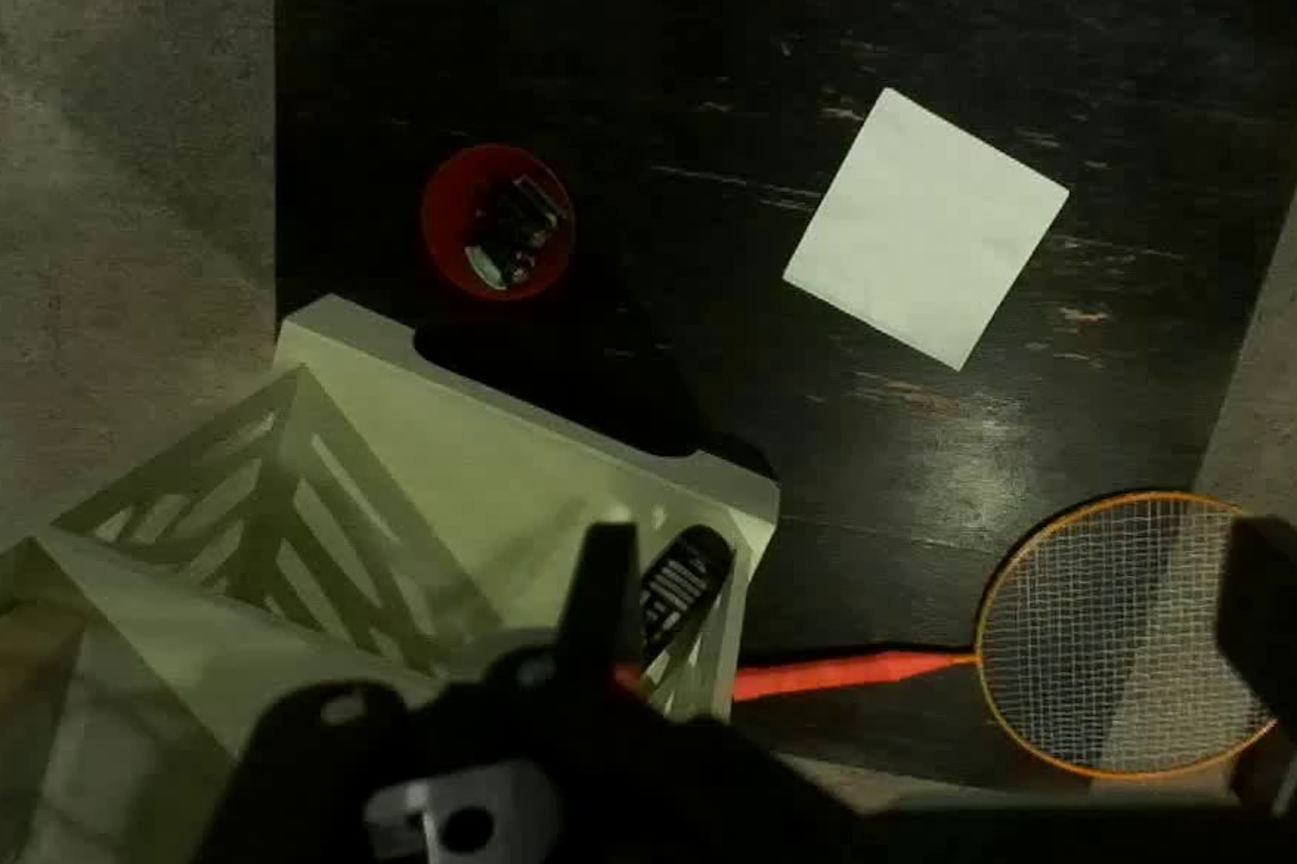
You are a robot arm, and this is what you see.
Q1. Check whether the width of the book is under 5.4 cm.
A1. Not in view.

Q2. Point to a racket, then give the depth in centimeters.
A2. (1107, 625), 97.9 cm

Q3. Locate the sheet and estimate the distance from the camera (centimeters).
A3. (925, 228), 86.4 cm

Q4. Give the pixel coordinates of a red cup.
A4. (448, 217)

